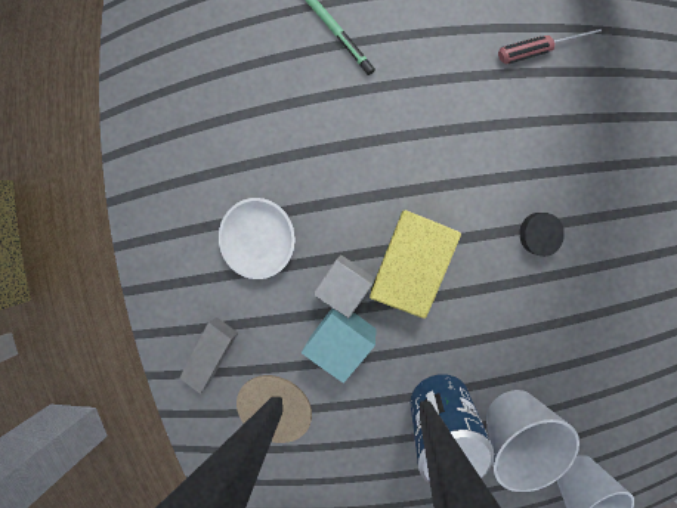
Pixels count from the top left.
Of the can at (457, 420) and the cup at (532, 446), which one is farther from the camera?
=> The cup is deeper.
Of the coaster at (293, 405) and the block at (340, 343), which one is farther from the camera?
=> The coaster is deeper.
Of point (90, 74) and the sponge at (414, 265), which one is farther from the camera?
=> Point (90, 74) is deeper.
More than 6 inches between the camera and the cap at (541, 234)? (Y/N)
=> Y
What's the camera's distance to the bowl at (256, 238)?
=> About 39.4 centimeters.
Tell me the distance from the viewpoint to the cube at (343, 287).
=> Roughly 35.2 centimeters from the viewpoint.
